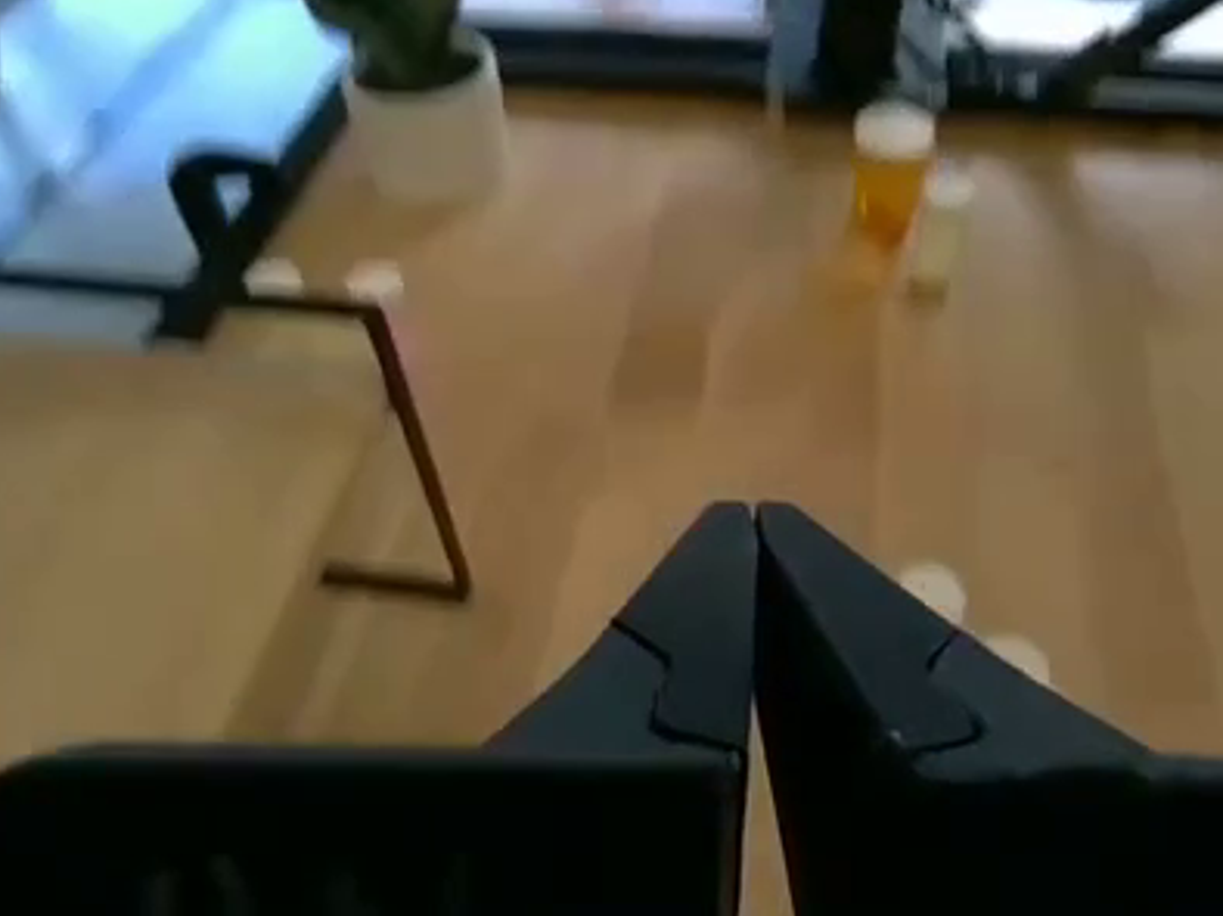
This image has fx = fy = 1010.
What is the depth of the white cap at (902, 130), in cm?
59.0
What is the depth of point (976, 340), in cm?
55.9
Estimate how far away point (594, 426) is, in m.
0.525
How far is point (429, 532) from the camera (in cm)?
48.3
